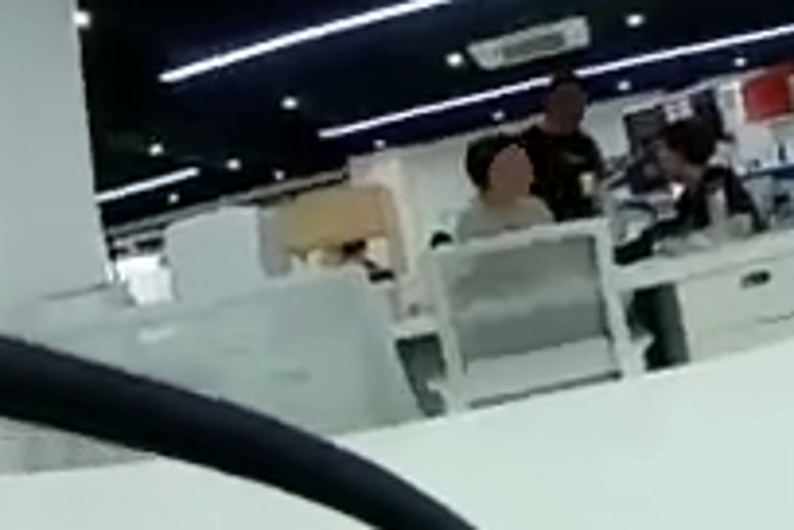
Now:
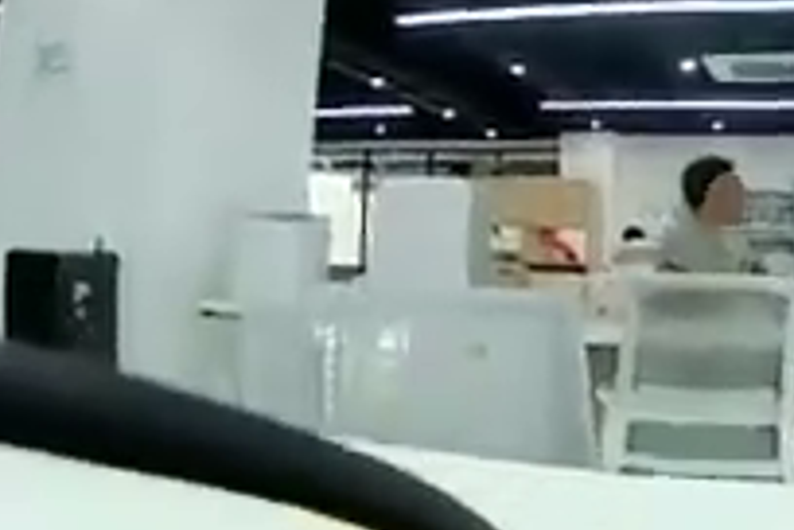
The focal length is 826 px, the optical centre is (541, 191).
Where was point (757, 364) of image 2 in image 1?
[581, 316]
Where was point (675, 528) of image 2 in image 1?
[507, 447]
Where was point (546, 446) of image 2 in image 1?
[383, 419]
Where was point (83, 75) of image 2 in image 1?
out of view
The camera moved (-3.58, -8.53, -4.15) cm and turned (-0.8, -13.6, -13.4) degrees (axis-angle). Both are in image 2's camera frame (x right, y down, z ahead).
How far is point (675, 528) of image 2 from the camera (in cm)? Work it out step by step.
Match in image 1: (507, 447)
Lens distortion: too large to triangulate
Estimated depth ≈ 60.0 cm
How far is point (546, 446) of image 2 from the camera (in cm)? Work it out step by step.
Match in image 1: (383, 419)
Lens distortion: too large to triangulate
Estimated depth ≈ 103.0 cm
